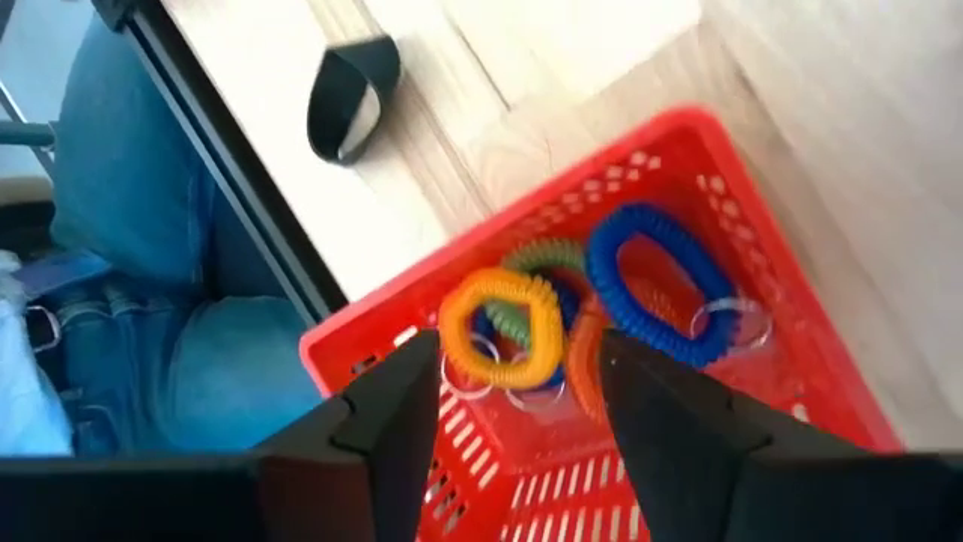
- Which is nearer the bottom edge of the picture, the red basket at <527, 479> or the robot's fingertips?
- the red basket at <527, 479>
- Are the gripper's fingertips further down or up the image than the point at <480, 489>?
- up
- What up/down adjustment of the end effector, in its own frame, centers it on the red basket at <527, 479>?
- down: 10.4 centimeters
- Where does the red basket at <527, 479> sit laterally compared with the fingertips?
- right: 1.0 centimeters
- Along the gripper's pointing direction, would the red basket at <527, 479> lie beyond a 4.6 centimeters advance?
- yes
